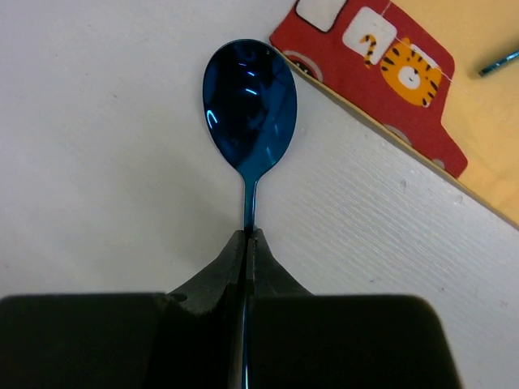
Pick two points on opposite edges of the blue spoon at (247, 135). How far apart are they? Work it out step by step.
Physical span ≈ 3.5 cm
Edge pixels: (218, 145), (295, 120)
Span in the image = √((295 − 218)² + (145 − 120)²) = 81 px
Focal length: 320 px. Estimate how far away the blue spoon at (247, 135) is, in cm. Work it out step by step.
Depth = focal length × physical span ÷ span in the image = 320 × 3.5 ÷ 81 = 13.8 cm
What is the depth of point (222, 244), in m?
0.15
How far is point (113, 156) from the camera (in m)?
0.16
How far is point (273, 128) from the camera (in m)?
0.14
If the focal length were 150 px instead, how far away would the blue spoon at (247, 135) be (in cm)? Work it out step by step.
Depth = focal length × physical span ÷ span in the image = 150 × 3.5 ÷ 81 = 6.5 cm
